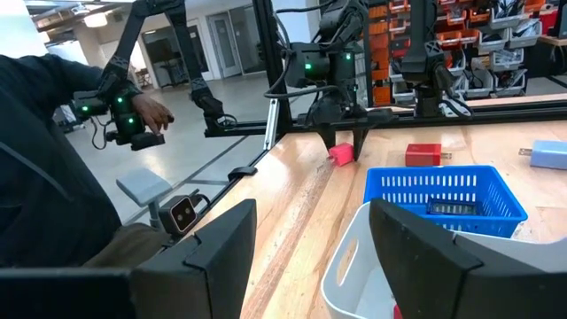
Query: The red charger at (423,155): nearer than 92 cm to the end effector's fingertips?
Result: yep
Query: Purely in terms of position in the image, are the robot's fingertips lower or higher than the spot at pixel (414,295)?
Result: The robot's fingertips are higher in the image.
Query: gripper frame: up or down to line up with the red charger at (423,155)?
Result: In the gripper's frame, the vertical direction toward the red charger at (423,155) is down.
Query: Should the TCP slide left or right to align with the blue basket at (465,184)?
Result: From what I can see, right.
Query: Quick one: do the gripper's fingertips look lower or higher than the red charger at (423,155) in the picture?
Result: In the picture, the gripper's fingertips appear lower than the red charger at (423,155).
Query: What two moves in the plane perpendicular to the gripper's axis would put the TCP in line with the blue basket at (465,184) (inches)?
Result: Move 8.6 in to the right and 3.9 in down.
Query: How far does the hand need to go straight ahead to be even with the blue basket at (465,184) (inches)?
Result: Looks like 9.1 in.
